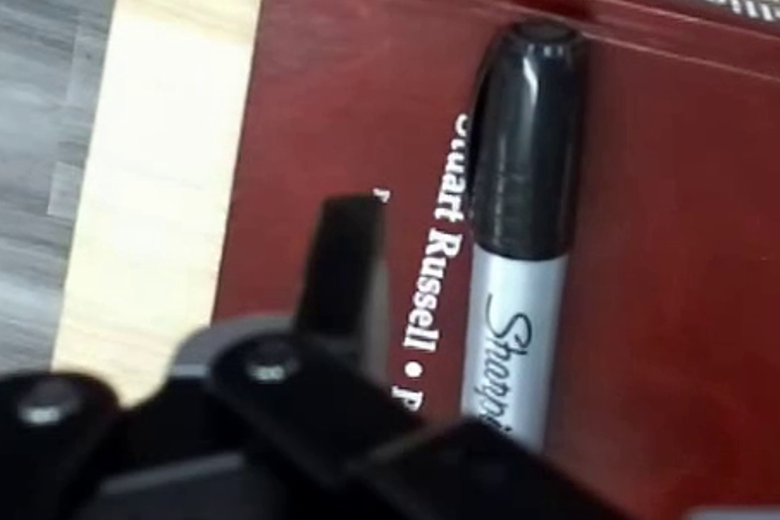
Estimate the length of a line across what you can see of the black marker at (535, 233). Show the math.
True size ≈ 2.2 cm
Edge pixels: (472, 228), (572, 236)
Apparent size = √((572 − 472)² + (236 − 228)²) = 100 px
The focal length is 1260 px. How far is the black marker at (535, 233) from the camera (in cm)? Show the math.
Depth = focal length × true size / apparent size = 1260 × 2.2 / 100 = 27.7 cm
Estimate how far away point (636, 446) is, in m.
0.32
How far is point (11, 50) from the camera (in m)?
1.25
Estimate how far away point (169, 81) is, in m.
0.33
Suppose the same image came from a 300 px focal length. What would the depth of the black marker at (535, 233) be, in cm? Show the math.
Depth = focal length × true size / apparent size = 300 × 2.2 / 100 = 6.6 cm
